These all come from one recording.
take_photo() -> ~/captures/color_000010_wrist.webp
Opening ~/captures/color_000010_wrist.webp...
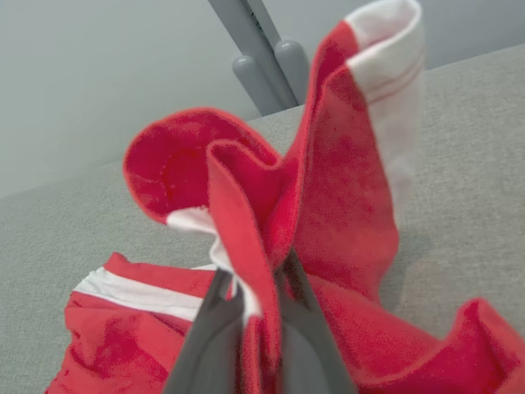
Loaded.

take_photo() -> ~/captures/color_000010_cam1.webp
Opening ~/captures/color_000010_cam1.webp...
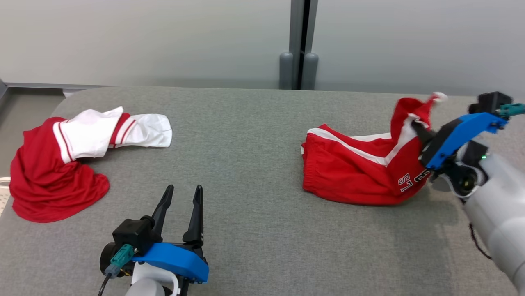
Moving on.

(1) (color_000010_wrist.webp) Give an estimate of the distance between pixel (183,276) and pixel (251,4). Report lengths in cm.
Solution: 43.4
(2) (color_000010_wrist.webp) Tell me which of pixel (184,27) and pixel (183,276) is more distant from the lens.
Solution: pixel (184,27)
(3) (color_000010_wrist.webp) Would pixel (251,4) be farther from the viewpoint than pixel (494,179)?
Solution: Yep.
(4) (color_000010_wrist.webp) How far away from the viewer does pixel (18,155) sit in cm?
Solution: 87.1
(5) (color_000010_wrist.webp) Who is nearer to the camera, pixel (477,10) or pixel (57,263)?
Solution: pixel (57,263)
